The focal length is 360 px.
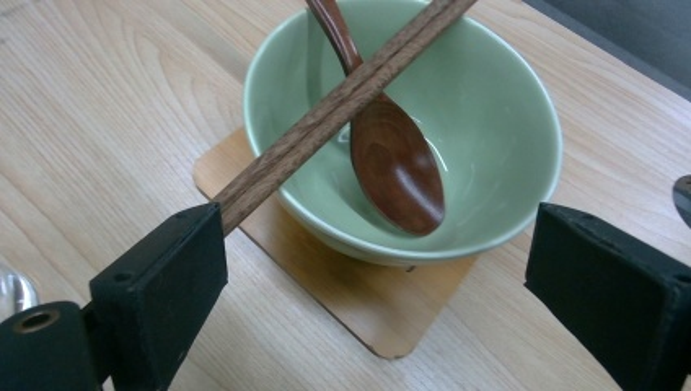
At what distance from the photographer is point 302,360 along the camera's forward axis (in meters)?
0.152

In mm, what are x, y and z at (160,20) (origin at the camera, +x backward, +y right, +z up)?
(-225, -118, 112)

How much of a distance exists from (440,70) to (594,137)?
0.430 ft

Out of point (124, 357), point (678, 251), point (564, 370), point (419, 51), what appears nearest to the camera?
point (124, 357)

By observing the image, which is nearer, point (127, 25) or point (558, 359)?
point (558, 359)

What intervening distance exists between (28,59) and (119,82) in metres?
0.052

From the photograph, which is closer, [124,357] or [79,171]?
[124,357]

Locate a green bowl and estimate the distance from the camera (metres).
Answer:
(489, 123), 0.167 metres

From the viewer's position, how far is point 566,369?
165 mm

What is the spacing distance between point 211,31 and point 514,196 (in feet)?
0.673

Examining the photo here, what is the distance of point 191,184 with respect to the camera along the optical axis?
0.180 m

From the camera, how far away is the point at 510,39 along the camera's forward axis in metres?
0.263

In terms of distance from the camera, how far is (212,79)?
0.211m

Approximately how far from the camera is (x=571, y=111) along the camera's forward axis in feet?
0.782

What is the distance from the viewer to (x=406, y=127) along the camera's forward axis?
0.544 feet

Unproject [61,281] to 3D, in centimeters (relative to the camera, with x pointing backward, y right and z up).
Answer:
(-15.3, -12.4, -3.8)

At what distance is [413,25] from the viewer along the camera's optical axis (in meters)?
0.144

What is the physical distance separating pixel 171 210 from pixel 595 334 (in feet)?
0.561
